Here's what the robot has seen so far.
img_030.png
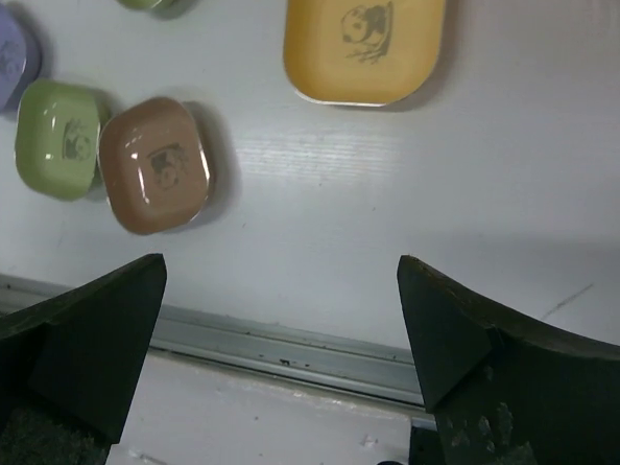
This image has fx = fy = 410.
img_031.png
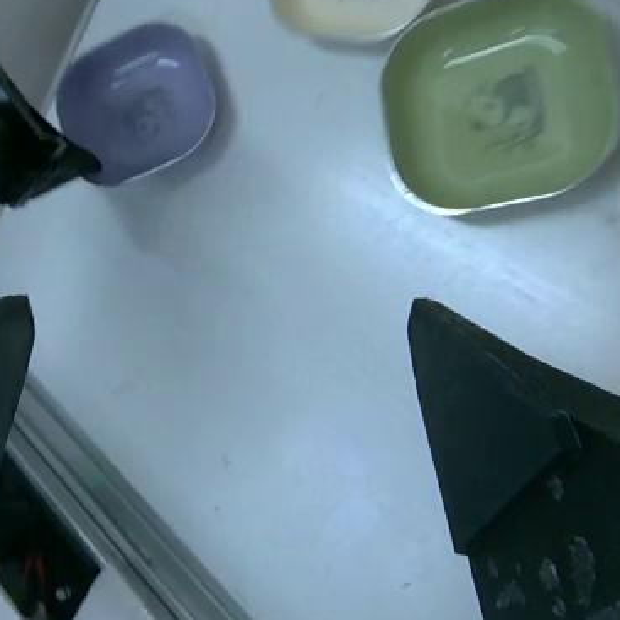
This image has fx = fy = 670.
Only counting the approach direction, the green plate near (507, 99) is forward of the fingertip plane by 27.9cm.
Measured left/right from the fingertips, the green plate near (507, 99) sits 18.5cm right.
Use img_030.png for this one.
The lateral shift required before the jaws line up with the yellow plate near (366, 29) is 7.2cm right.
